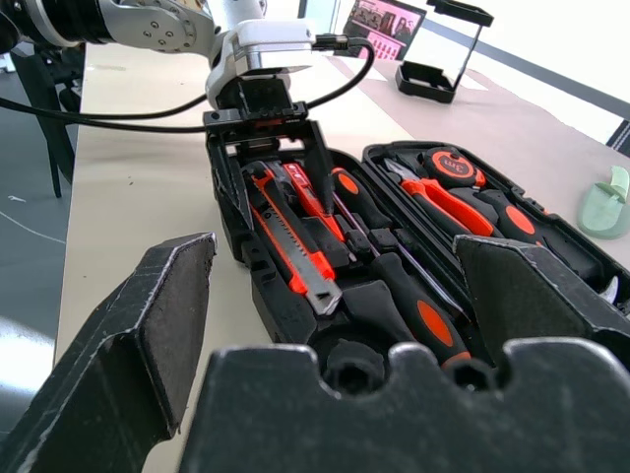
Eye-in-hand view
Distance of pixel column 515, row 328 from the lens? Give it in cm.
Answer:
I'd estimate 7.6 centimeters.
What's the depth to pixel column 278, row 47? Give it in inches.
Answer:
Somewhere near 9.6 inches.
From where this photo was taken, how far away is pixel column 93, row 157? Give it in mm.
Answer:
Around 344 millimeters.
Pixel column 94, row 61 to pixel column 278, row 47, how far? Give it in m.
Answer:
It comes to 0.380 meters.
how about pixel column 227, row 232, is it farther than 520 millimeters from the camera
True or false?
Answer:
False
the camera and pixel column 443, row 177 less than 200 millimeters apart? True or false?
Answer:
False
